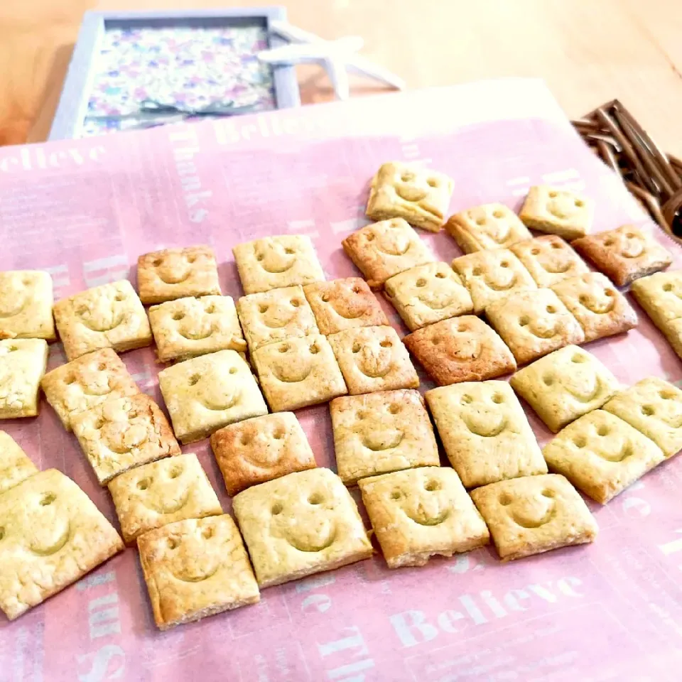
Operator: Is the pale baked cookie at (300,526) small enough across to fit a 5 centimetres opening?
Robot: Yes
Operator: Estimate how far from the lens the pale baked cookie at (300,526) is.
Robot: 34.4 centimetres
